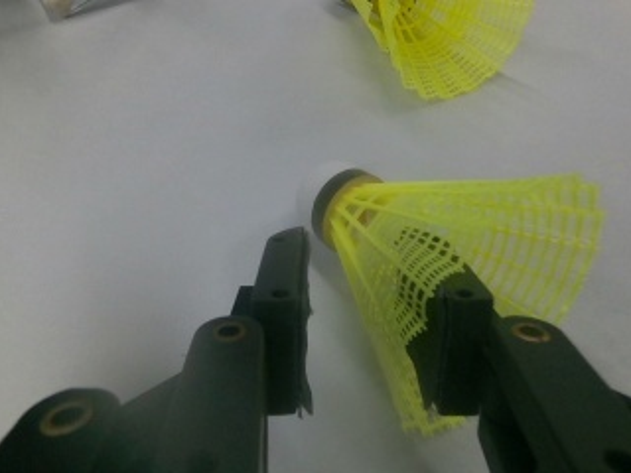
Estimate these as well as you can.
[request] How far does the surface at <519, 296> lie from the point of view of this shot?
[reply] 12.2 cm
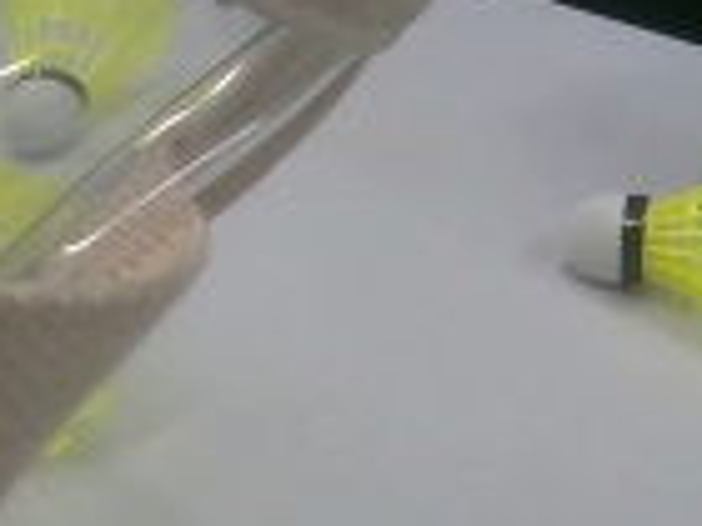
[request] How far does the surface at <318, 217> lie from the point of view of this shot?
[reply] 34.4 cm
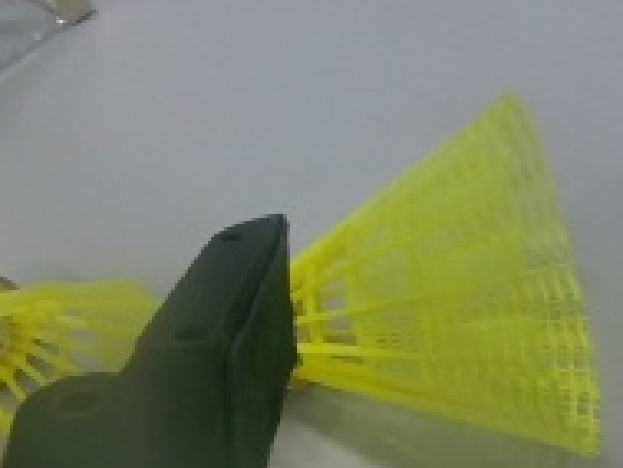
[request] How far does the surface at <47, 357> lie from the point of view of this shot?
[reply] 15.8 cm
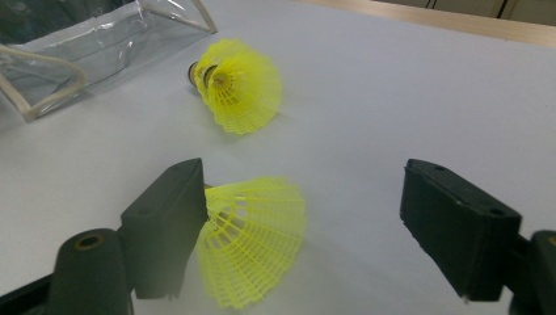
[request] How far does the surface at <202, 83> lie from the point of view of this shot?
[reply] 25.4 cm
